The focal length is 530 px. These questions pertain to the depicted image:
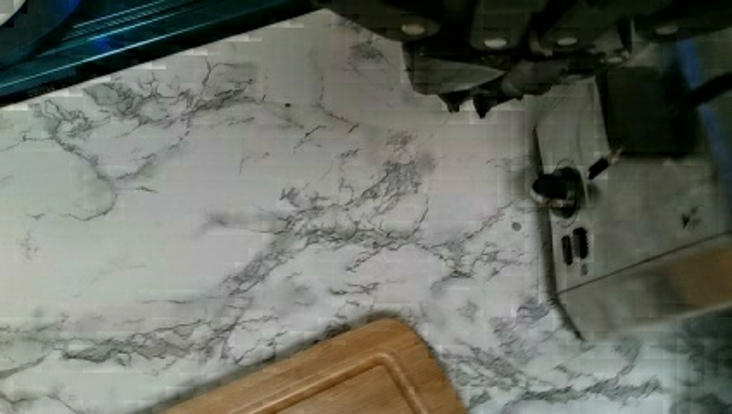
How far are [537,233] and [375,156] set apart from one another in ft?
0.39

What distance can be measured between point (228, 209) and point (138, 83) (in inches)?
4.30

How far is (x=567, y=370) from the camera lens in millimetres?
322

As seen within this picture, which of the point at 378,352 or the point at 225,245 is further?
the point at 225,245

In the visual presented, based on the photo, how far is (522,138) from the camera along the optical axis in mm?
368

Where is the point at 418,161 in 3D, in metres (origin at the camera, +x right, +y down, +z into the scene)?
(0.030, -0.027, 0.356)

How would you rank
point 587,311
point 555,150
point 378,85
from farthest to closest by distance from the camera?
1. point 378,85
2. point 555,150
3. point 587,311

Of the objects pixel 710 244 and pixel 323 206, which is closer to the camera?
pixel 710 244

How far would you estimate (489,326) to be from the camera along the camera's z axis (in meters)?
0.33

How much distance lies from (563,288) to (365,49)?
20.9 cm

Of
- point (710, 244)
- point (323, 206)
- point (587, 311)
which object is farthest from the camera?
point (323, 206)

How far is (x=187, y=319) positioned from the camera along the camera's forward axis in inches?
12.27

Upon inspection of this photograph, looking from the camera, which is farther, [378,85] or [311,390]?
[378,85]

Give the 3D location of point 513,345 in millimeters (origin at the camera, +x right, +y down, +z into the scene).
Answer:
(84, 87, 324)

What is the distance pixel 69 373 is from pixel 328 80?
23.8 cm

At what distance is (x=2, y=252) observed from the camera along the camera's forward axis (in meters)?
0.32

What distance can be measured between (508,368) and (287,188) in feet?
0.57

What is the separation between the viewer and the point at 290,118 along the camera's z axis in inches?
14.07

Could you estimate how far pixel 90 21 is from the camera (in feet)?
1.20

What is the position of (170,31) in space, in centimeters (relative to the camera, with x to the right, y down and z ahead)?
(-14.2, -11.8, 37.2)

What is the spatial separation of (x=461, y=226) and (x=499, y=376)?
0.308 ft

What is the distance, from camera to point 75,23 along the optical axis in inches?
14.27

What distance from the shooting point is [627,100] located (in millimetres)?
208
